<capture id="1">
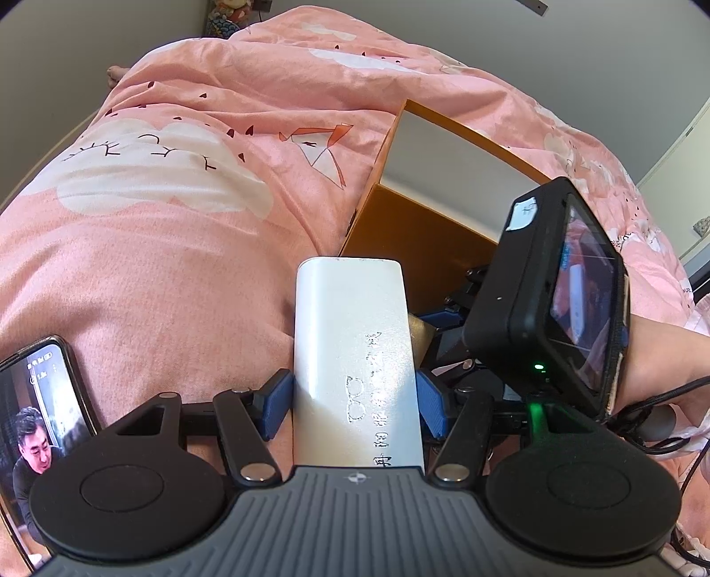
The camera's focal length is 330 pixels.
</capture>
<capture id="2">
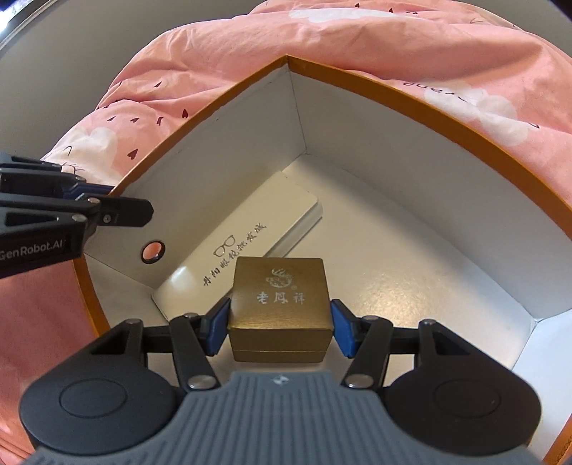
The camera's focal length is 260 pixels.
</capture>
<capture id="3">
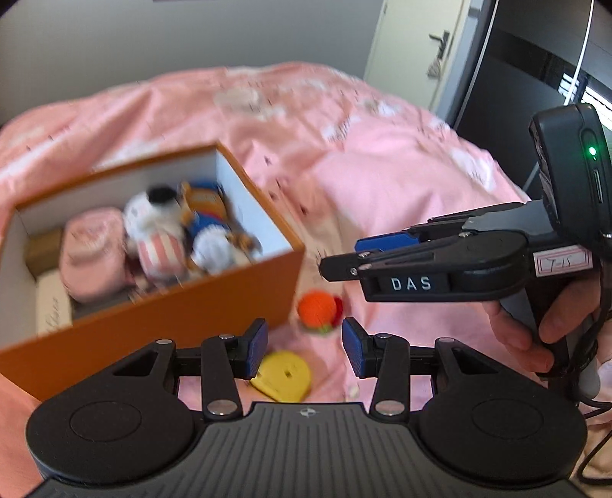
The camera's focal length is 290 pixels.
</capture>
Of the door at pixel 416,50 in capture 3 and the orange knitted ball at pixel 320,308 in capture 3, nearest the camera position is the orange knitted ball.
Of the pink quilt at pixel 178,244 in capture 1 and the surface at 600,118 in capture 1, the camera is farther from the surface at 600,118 in capture 1.
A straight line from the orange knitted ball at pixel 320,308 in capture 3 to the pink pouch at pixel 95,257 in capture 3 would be 26 cm long.
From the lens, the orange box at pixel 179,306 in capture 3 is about 19 cm away.
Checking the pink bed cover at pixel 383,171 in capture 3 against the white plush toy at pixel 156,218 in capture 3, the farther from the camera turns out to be the pink bed cover.
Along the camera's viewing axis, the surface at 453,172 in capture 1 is 39 cm out.
